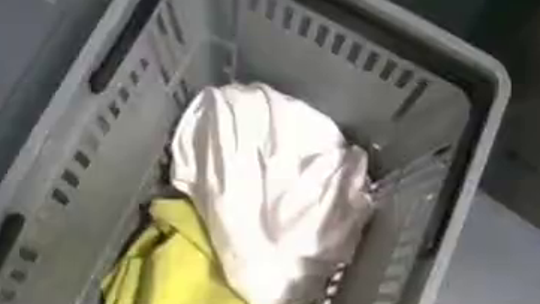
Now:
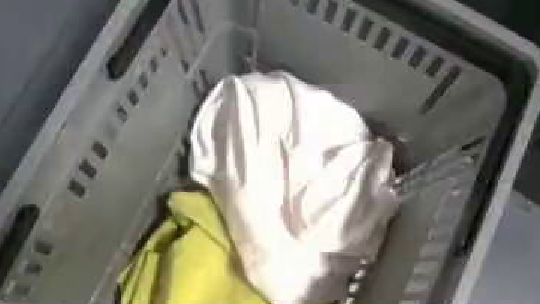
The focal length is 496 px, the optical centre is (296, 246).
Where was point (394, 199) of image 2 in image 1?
[369, 205]
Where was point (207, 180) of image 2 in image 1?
[188, 188]
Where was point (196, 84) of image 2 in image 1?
[177, 95]
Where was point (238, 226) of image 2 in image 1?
[219, 232]
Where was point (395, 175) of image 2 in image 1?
[370, 182]
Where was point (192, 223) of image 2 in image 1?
[173, 230]
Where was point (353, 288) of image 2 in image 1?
[331, 290]
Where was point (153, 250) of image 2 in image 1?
[136, 256]
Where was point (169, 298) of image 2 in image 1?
[152, 303]
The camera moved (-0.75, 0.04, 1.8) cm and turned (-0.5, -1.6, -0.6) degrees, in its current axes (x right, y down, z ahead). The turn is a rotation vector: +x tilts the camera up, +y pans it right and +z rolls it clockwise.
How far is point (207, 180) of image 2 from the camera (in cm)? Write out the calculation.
In image 1: (188, 188)
Lens distortion: small
With the camera's turn undone = (188, 188) rotated by (0.5, 1.6, 0.6) degrees = (203, 183)
Disparity in x = 203 - 207 = -4 px, too small to triangulate
Depth by eye ~ 49.2 cm
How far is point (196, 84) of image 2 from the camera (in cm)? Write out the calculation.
In image 1: (177, 95)
Lens distortion: small
With the camera's turn undone = (177, 95) rotated by (0.5, 1.6, 0.6) degrees = (193, 90)
Disparity in y = 90 - 84 = 6 px, too small to triangulate
Depth by eye ~ 50.5 cm
